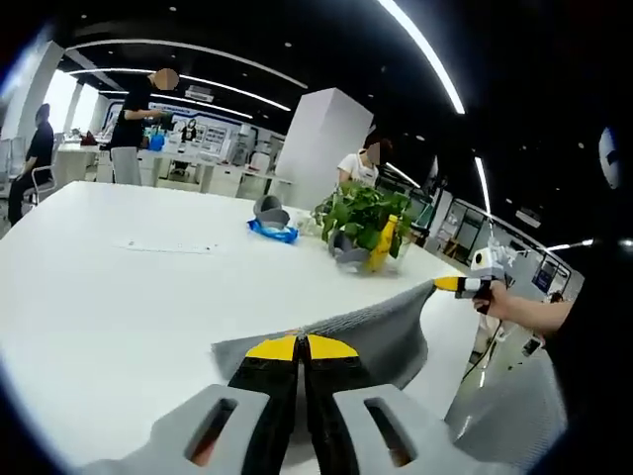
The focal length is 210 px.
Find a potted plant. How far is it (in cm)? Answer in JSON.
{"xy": [357, 212], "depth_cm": 70.2}
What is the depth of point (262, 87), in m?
3.800
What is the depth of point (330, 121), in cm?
311.9
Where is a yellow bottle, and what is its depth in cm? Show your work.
Position in the image: (379, 254)
Endpoints: (370, 270), (397, 217)
Span in the image = √((397 − 370)² + (270 − 217)²) = 59 px
Real span ≈ 20.3 cm
Depth = focal length × real span / span in the image = 210 × 20.3 / 59 = 72.3 cm
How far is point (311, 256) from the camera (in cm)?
66.2
